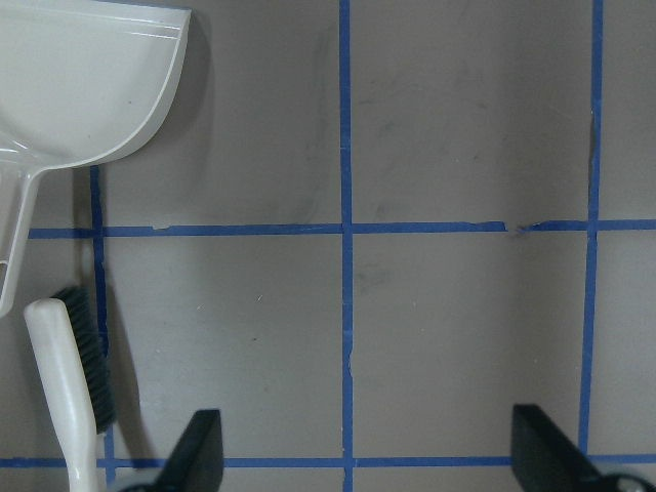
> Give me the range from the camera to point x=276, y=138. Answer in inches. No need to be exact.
18 inches
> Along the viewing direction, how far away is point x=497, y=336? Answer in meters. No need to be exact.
0.47 meters
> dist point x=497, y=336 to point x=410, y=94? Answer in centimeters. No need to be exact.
25 centimeters
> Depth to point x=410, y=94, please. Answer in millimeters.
448 millimeters
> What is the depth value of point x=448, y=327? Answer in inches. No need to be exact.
19 inches
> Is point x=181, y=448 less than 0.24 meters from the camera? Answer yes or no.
yes
